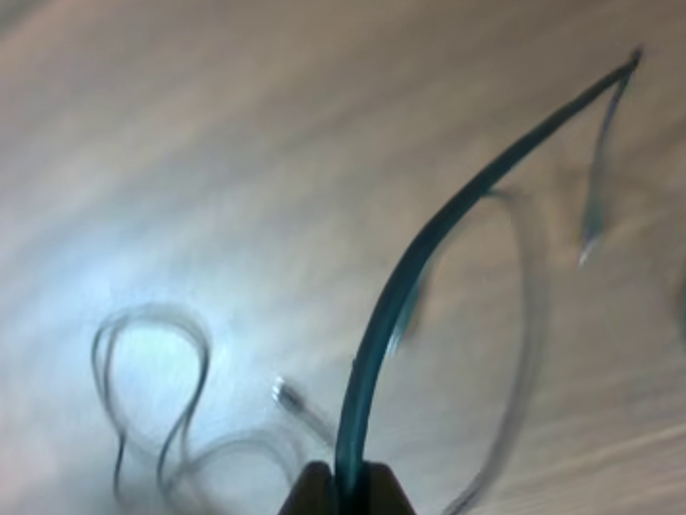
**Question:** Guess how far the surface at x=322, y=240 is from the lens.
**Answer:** 46.1 centimeters

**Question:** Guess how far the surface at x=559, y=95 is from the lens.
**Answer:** 40.5 centimeters

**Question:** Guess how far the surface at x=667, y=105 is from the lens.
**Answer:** 38.3 centimeters

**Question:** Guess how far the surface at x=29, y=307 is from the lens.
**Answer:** 55.7 centimeters

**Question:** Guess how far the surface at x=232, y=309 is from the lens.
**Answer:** 48.7 centimeters

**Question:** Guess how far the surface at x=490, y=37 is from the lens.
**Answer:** 42.0 centimeters

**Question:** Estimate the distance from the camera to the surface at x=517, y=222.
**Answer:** 41.4 centimeters

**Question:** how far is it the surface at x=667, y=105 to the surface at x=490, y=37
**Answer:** 12.1 centimeters

